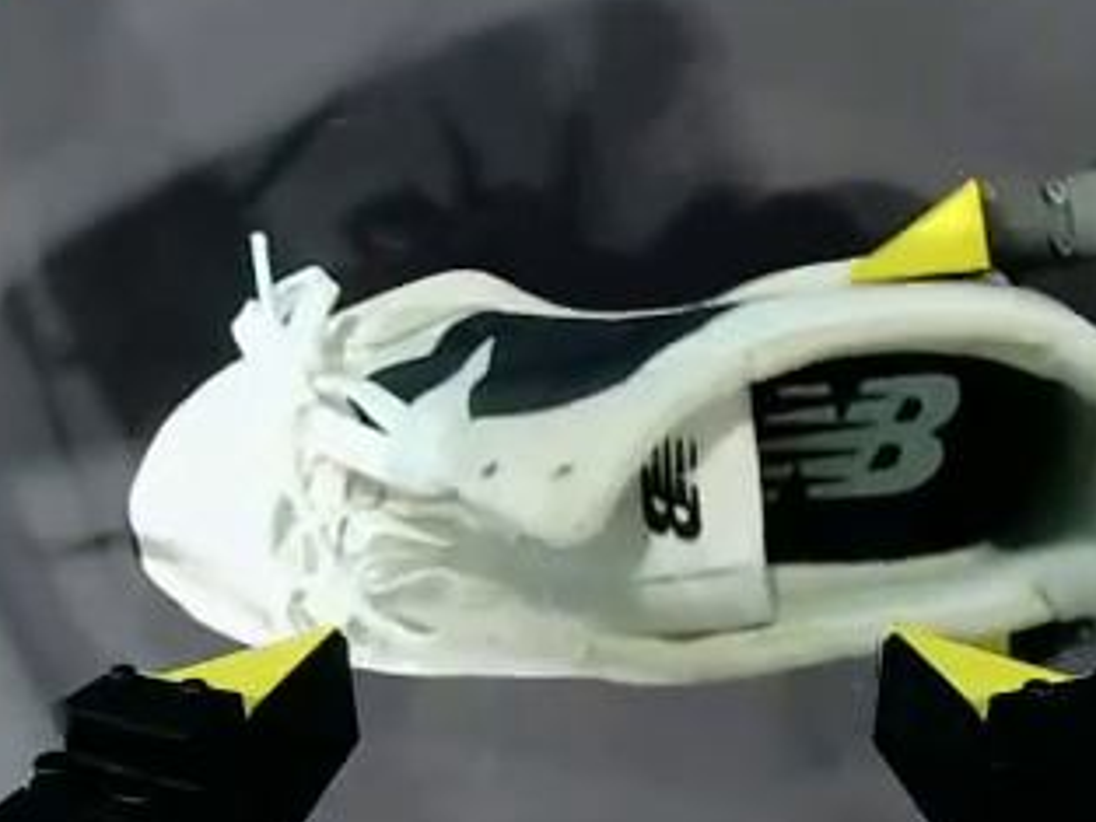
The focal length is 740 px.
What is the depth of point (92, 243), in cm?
25.8
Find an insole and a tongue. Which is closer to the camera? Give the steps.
Insole: at (894, 456), depth: about 16.9 cm
Tongue: at (702, 571), depth: about 13.3 cm
Compare the depths: 13.3 < 16.9
Closer: tongue
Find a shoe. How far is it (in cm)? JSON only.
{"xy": [467, 473], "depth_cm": 13.4}
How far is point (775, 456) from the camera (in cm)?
17.6
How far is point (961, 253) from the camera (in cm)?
15.3
